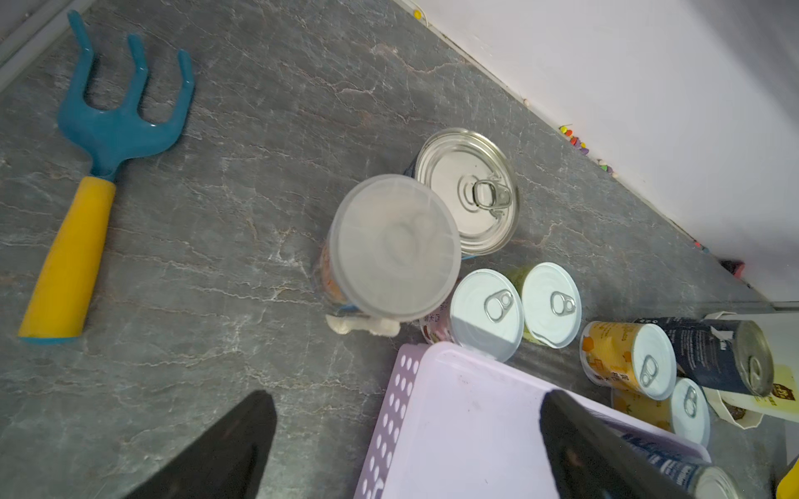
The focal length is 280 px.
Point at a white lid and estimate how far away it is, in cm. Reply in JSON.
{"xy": [395, 241], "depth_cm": 13.0}
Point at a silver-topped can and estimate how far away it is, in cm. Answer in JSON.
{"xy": [459, 163], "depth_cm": 19.7}
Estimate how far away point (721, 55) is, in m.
0.30
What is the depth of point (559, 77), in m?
0.38
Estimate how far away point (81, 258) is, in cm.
18.3
